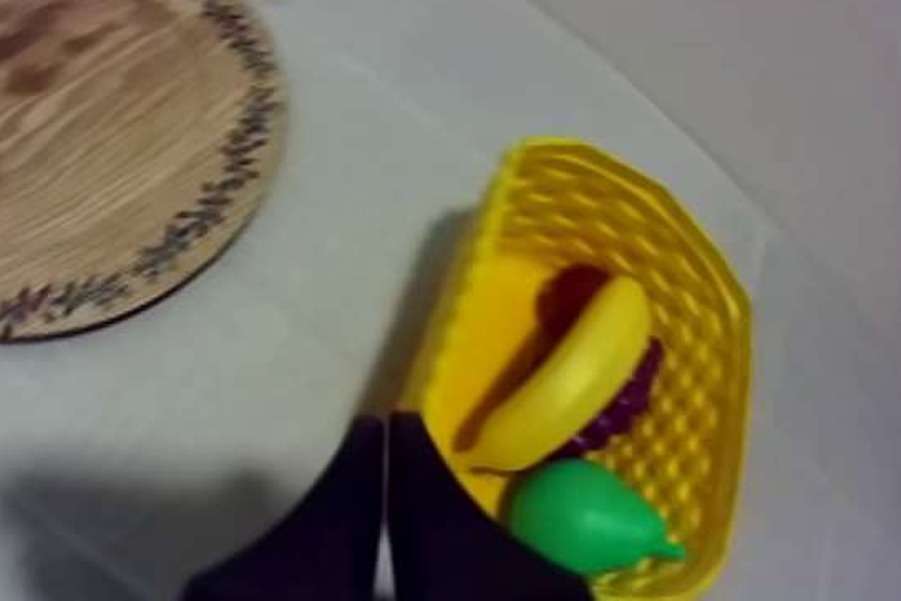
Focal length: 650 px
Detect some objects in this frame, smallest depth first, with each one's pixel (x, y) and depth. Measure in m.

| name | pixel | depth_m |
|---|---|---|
| green toy pear | [581, 517] | 0.295 |
| yellow toy banana | [601, 351] | 0.307 |
| yellow plastic basket | [553, 205] | 0.359 |
| red toy fruit | [566, 296] | 0.376 |

